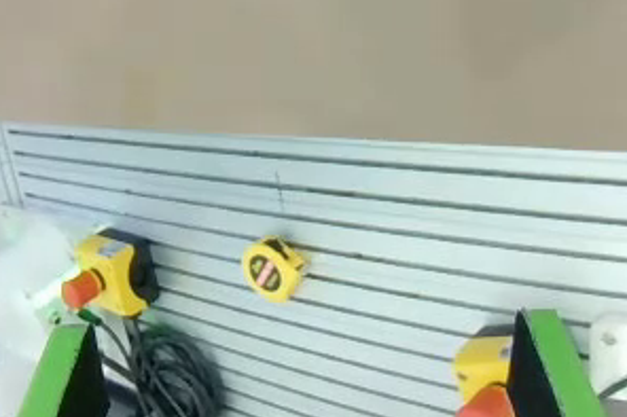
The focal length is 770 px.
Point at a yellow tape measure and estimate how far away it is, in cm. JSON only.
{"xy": [274, 267], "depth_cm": 72.3}
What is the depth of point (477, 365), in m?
0.563
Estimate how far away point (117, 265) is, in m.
0.838
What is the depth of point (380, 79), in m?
0.434
